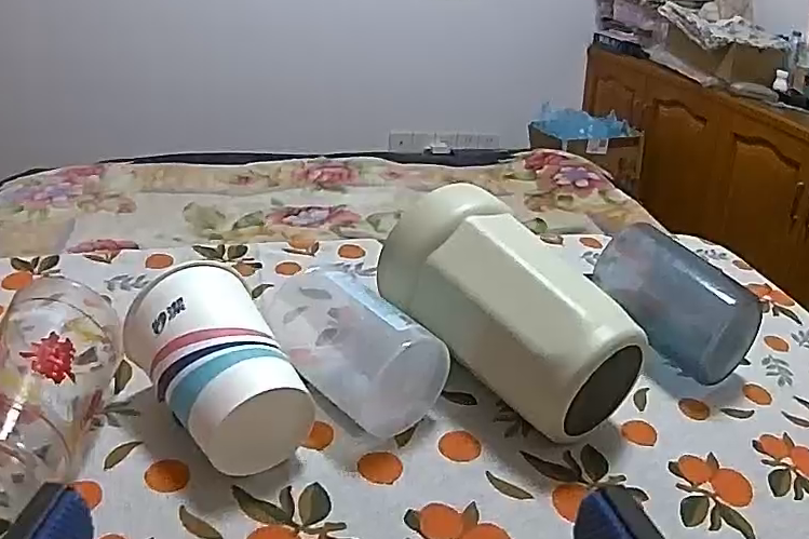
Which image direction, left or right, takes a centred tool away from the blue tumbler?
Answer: left
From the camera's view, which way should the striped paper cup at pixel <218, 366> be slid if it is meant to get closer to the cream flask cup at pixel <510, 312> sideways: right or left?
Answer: right
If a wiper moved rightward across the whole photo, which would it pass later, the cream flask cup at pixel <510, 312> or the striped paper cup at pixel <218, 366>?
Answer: the cream flask cup
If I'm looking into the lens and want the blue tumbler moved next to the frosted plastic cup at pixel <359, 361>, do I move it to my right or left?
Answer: right
